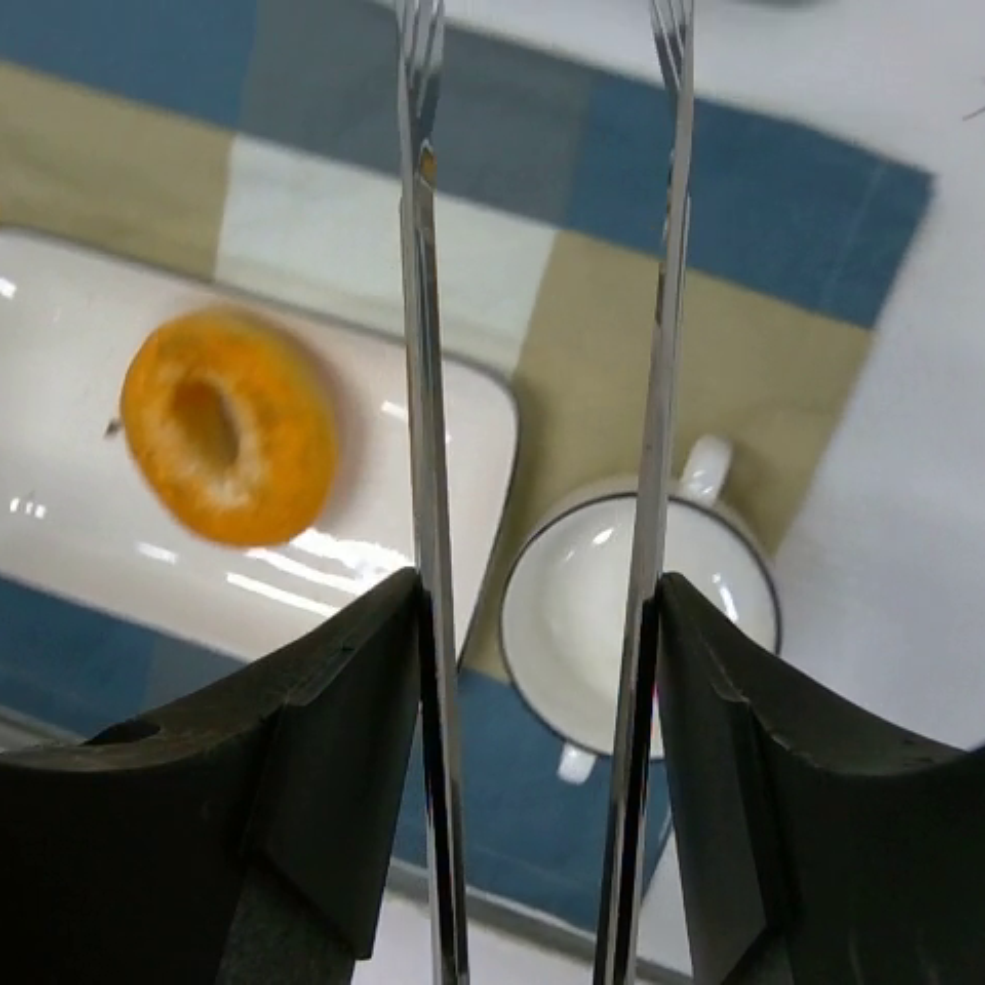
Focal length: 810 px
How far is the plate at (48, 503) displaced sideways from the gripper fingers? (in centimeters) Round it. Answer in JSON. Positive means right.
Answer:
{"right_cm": -24}
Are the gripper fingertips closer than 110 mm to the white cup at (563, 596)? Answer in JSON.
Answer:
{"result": false}
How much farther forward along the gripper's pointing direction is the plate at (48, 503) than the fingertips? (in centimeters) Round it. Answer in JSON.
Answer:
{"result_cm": 15}
